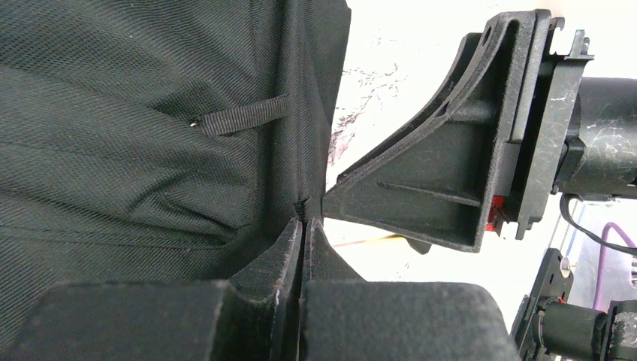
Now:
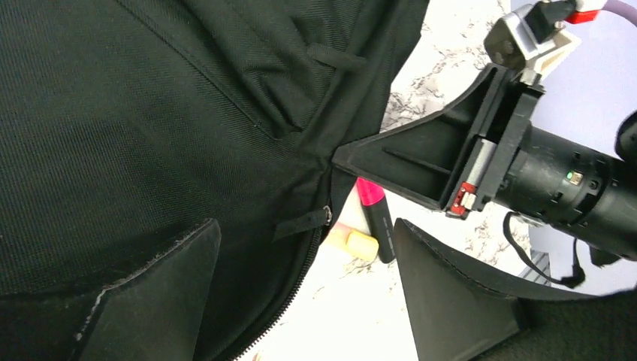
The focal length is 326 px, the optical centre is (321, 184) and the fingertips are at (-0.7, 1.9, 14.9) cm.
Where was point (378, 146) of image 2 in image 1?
[372, 182]
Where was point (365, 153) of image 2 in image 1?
[358, 195]
